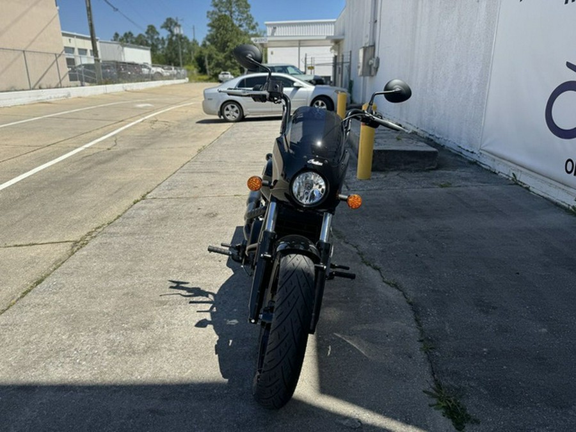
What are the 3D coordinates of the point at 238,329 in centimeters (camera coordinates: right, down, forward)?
(-34, 78, 297)

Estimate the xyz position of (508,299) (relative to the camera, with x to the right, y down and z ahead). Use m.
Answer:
(1.68, 0.63, 3.33)

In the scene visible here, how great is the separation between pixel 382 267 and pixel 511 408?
5.60ft

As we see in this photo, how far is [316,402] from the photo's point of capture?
2.35 meters

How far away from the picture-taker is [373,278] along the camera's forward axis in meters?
3.68

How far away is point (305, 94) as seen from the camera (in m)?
14.5

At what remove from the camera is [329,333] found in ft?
9.65

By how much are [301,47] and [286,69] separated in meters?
21.0

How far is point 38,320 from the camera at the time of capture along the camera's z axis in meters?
3.13

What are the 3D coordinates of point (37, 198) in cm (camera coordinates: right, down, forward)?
(-343, -24, 598)

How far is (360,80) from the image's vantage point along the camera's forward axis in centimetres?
1892

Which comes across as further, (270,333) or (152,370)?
(152,370)

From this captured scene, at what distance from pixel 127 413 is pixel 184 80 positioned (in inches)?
2189

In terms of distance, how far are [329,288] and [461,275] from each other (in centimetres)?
116

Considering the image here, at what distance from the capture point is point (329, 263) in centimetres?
253

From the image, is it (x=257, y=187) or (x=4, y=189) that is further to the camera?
(x=4, y=189)

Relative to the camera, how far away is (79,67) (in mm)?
28156

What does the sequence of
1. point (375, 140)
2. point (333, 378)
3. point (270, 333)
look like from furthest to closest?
1. point (375, 140)
2. point (333, 378)
3. point (270, 333)

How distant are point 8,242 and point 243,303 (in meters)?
2.88

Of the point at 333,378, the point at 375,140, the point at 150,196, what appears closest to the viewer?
the point at 333,378

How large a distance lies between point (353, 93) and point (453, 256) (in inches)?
717

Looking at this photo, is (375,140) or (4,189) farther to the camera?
(375,140)

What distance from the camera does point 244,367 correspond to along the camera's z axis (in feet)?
8.59
